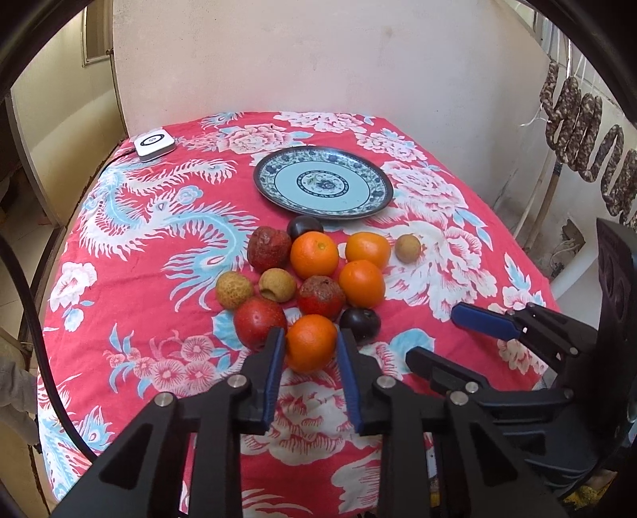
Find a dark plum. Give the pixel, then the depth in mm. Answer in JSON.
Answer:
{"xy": [360, 321], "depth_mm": 140}

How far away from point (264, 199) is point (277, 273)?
105mm

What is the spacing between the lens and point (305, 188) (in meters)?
0.24

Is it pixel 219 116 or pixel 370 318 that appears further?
pixel 219 116

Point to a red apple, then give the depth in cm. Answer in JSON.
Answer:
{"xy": [259, 322], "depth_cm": 12.5}

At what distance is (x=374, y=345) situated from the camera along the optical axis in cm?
15.3

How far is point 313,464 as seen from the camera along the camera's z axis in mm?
105

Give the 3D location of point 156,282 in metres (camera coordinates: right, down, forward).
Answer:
(-0.117, 0.007, 0.163)

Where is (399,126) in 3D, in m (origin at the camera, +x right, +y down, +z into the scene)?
(0.225, -0.358, 0.492)

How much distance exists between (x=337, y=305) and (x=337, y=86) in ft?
1.52

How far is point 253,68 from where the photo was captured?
1.037 feet

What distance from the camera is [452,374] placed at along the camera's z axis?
0.11 metres

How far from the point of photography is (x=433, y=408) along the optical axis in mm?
64

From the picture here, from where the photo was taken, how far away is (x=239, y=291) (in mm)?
144

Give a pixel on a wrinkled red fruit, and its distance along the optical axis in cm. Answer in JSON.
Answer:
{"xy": [321, 297], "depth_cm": 14.3}

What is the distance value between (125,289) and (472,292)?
300 millimetres

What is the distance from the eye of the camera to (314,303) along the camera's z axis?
142mm

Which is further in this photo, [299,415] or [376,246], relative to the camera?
[376,246]

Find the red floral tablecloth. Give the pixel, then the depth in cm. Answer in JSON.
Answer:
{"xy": [131, 351], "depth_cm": 12.8}

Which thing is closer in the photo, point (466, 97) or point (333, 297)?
point (333, 297)

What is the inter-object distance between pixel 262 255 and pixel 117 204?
0.686 feet

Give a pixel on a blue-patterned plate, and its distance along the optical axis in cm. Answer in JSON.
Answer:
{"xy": [279, 191], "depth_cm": 23.3}
